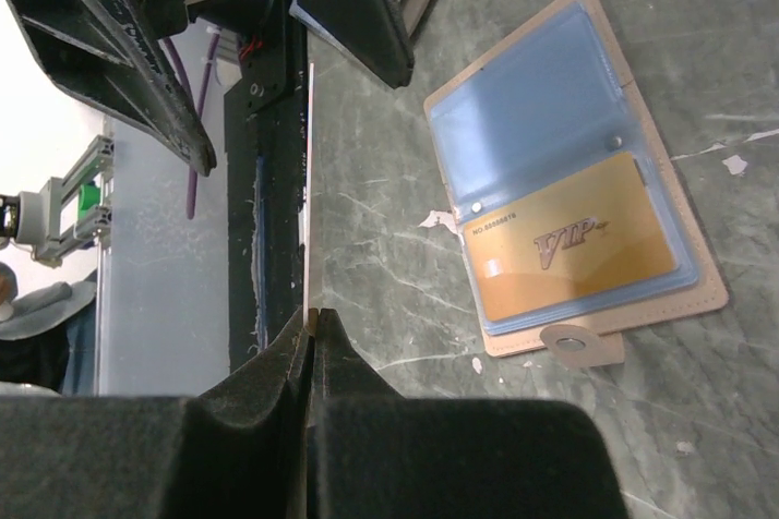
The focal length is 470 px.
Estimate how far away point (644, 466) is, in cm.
19.4
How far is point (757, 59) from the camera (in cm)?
17.7
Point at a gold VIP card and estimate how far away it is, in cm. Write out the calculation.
Pixel: (572, 242)
Edges: (477, 282), (653, 209)
Size in the image = √((653 − 477)² + (282 − 209)²) = 191 px
Real size ≈ 8.4 cm
Depth = focal length × real size / size in the image = 470 × 8.4 / 191 = 20.7 cm
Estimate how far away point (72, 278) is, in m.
1.08
